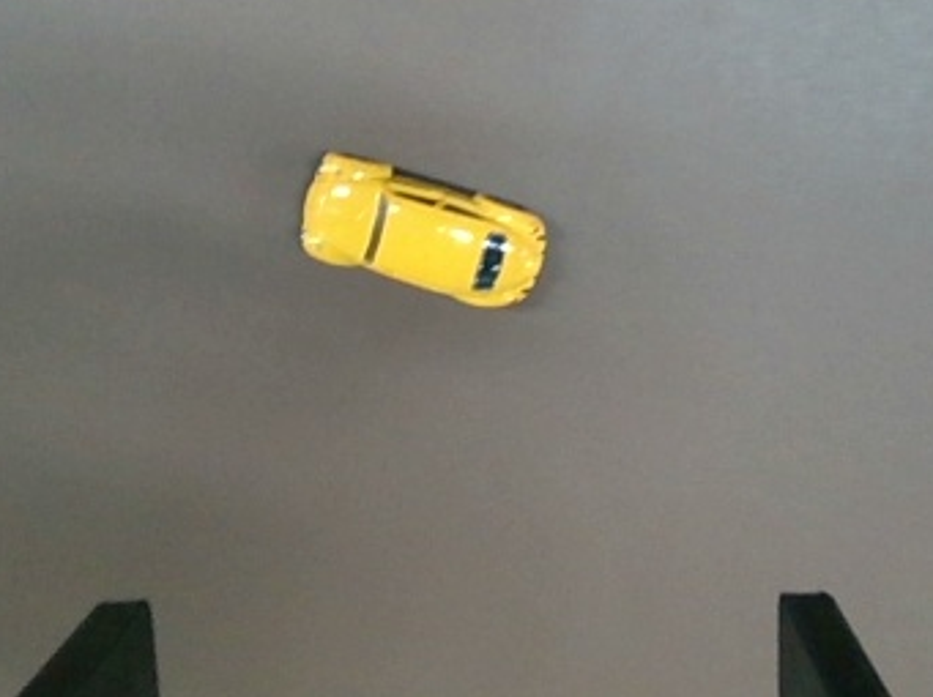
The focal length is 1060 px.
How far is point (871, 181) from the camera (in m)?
0.46
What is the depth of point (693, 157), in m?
0.46
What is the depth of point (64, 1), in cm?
46.6
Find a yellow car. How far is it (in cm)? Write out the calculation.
Pixel: (452, 241)
Edge pixels: (308, 199), (539, 267)
Apparent size = sqrt((539 - 308)^2 + (267 - 199)^2) = 241 px
Actual size ≈ 10.1 cm
Depth = focal length * actual size / apparent size = 1060 * 10.1 / 241 = 44.4 cm
